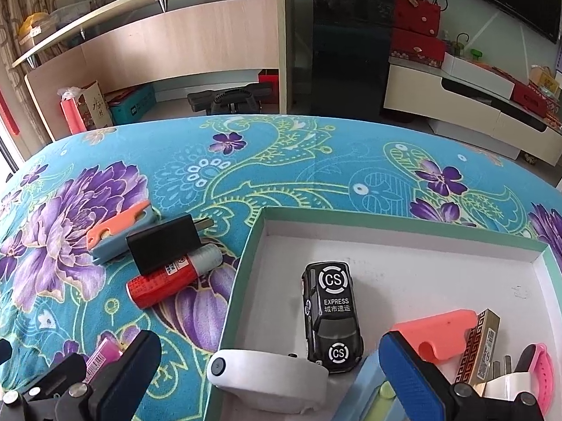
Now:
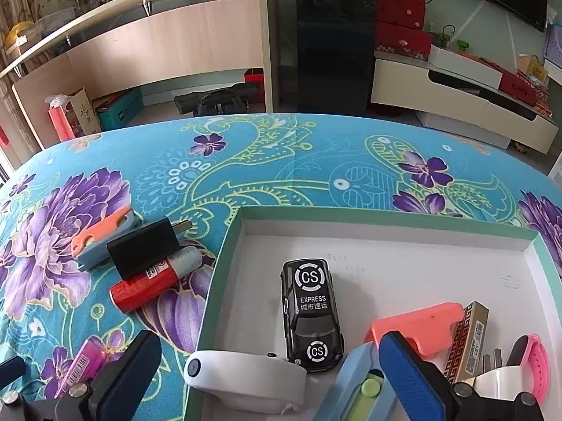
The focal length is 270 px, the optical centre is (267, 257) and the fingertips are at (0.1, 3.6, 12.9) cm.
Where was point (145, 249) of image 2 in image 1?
[165, 245]
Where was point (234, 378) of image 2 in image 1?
[257, 377]
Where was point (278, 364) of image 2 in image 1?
[300, 364]
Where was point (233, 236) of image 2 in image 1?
[256, 236]
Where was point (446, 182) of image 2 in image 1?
[461, 192]
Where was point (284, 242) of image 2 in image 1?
[305, 244]
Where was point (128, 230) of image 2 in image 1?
[147, 225]
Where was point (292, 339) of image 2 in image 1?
[314, 340]
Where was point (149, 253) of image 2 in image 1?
[169, 249]
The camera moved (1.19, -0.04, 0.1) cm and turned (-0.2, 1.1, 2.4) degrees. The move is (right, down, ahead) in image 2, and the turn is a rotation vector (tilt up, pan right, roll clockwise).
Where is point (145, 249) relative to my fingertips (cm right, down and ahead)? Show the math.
In image 1: (165, 245)
Lens distortion: too large to triangulate
Depth ≈ 17.6 cm
Right of the camera ≈ -8.6 cm
Down from the camera ≈ -0.6 cm
From the fingertips = (right, down, depth) − fingertips = (-8.6, -0.6, 17.6) − (0.1, 3.6, 12.9) = (-8.7, -4.2, 4.7) cm
Is that point where the fingertips would close? no
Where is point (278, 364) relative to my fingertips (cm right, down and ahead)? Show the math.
In image 1: (300, 364)
Lens distortion: too large to triangulate
Depth ≈ 11.6 cm
Right of the camera ≈ 0.5 cm
Down from the camera ≈ 4.8 cm
From the fingertips = (right, down, depth) − fingertips = (0.5, 4.8, 11.6) − (0.1, 3.6, 12.9) = (0.4, 1.2, -1.3) cm
Is that point where the fingertips would close? yes
